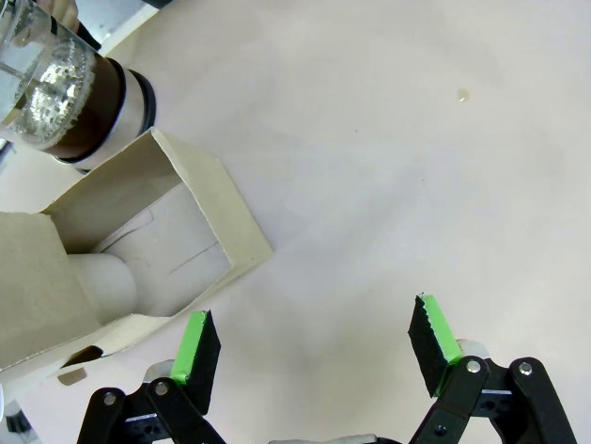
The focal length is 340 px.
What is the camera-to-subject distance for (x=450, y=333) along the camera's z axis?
104mm

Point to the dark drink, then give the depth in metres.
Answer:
(92, 124), 0.205 metres

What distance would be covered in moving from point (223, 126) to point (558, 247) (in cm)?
28.2

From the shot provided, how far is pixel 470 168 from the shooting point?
226mm

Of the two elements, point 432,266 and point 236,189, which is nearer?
point 432,266

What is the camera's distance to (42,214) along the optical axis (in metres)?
0.165

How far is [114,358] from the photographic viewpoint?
257mm

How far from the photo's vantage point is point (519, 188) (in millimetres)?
219

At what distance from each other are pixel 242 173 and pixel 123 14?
5.769ft

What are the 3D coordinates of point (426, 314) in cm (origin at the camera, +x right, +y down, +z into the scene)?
(4.7, 3.3, 11.4)

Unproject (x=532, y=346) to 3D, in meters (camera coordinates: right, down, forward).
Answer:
(0.185, 0.096, 0.208)

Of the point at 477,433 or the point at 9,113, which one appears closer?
the point at 9,113

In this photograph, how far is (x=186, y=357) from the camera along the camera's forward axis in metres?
0.103

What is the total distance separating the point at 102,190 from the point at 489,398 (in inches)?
8.79

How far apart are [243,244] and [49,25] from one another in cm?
18.6

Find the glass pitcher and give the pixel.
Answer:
(69, 102)

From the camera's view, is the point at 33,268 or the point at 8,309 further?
the point at 33,268

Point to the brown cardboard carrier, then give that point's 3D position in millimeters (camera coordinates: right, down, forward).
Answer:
(134, 251), at (-133, 24, 260)

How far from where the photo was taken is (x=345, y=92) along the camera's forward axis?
24.3 centimetres

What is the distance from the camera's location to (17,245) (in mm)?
129
